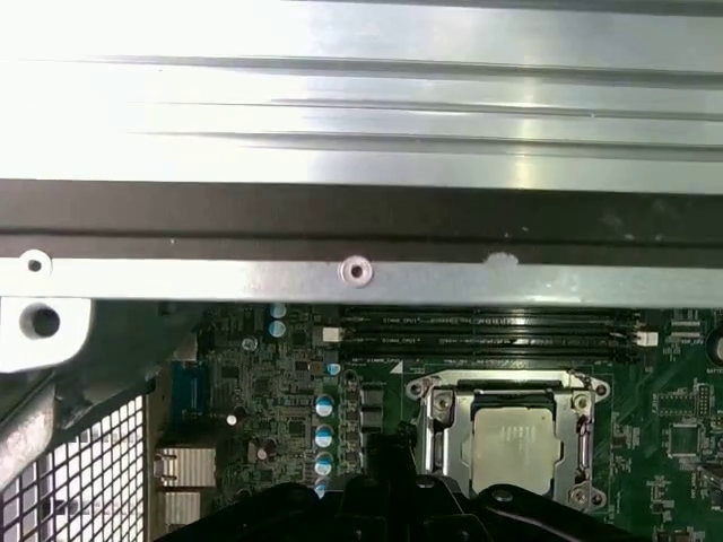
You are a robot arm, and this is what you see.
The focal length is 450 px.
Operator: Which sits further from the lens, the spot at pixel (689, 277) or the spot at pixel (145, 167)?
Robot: spot at pixel (145, 167)
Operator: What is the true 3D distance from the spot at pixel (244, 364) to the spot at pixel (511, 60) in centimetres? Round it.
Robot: 21
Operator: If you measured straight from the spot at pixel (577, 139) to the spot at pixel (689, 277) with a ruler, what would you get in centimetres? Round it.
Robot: 20
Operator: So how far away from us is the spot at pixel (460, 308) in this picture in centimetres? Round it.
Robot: 22
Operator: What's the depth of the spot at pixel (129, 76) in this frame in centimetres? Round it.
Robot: 23
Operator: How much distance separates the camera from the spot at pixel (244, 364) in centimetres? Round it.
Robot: 22
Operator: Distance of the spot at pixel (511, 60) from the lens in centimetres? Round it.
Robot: 23
